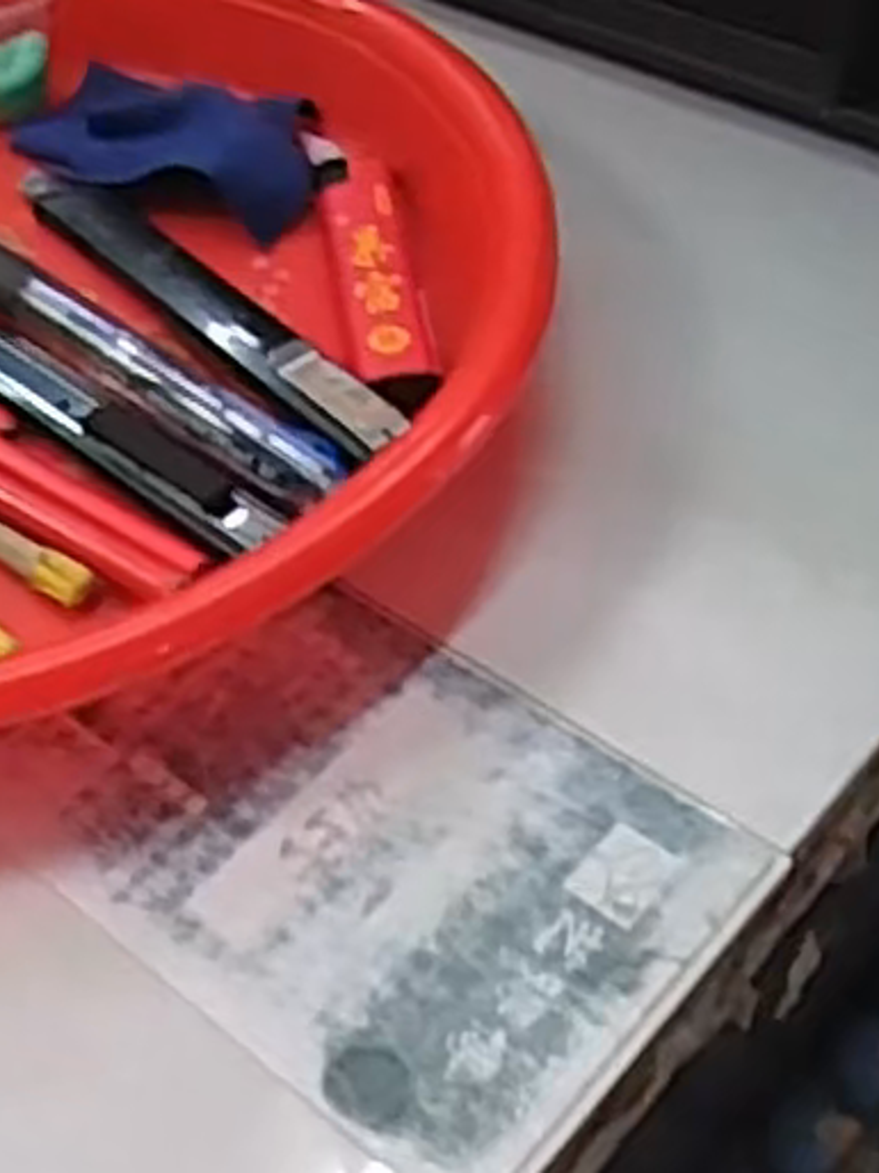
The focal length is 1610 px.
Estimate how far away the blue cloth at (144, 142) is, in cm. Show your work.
Opposite edges: (21, 121), (307, 214)
Real size parallel to the image plane ≈ 7.3 cm
Apparent size = √((307 - 21)² + (214 - 121)²) = 301 px
Depth = focal length × real size / apparent size = 1610 × 7.3 / 301 = 39.0 cm
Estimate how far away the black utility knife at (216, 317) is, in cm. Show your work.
Opposite edges: (31, 174), (386, 443)
Real size parallel to the image plane ≈ 9.5 cm
Apparent size = √((386 - 31)² + (443 - 174)²) = 445 px
Depth = focal length × real size / apparent size = 1610 × 9.5 / 445 = 34.4 cm
